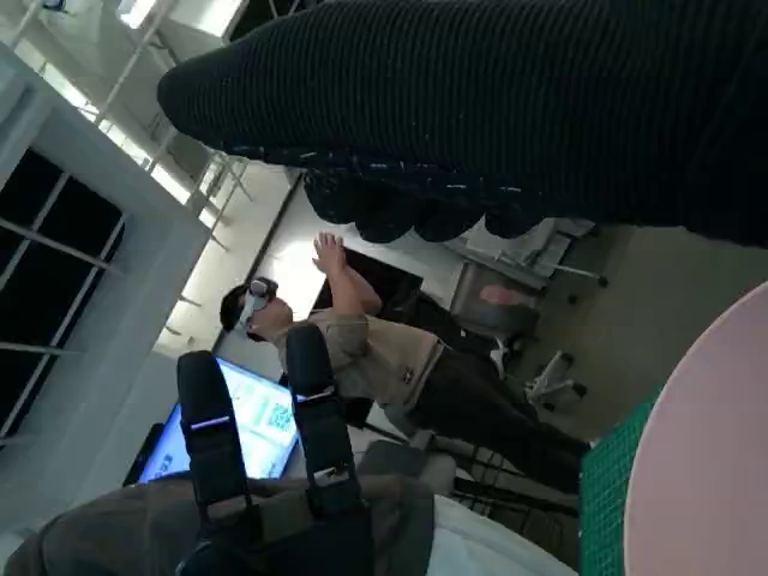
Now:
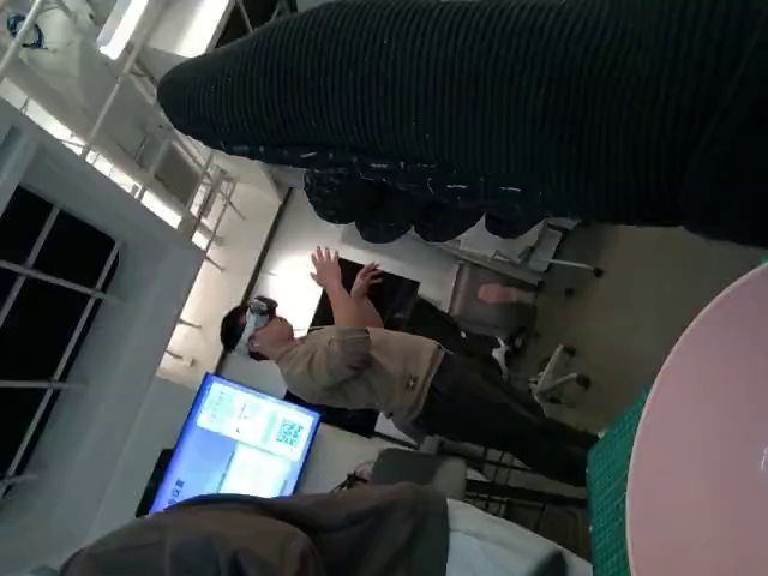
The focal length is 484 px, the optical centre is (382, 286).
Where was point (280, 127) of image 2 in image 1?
on the gripper
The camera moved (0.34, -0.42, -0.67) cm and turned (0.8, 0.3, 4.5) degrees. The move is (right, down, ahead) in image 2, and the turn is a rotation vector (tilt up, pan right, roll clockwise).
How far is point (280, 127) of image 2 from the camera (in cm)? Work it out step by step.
Same point in image 1: it moves with the camera, so can't triangulate
Depth by eye ≈ 8.8 cm
